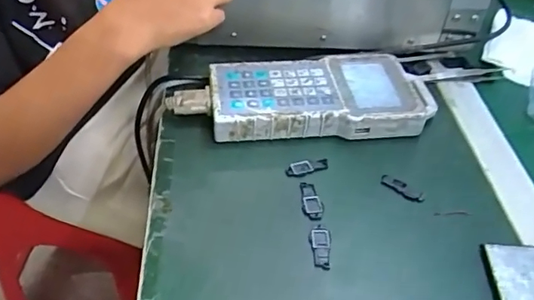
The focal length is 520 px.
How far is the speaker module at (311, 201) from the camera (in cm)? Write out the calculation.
Opposite edges: (310, 183), (314, 220)
Actual size: about 3.1 cm
Size in the image = sqrt((314 - 310)^2 + (220 - 183)^2) = 37 px
Depth = focal length * actual size / size in the image = 520 * 3.1 / 37 = 43.6 cm
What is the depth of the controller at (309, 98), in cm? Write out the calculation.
Opposite edges: (212, 105), (432, 95)
Actual size: about 22.4 cm
Size in the image = sqrt((432 - 212)^2 + (105 - 95)^2) = 220 px
Depth = focal length * actual size / size in the image = 520 * 22.4 / 220 = 52.9 cm
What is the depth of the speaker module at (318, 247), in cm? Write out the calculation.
Opposite edges: (320, 224), (320, 267)
Actual size: about 3.4 cm
Size in the image = 267 - 224 = 43 px
Depth = focal length * actual size / size in the image = 520 * 3.4 / 43 = 41.1 cm
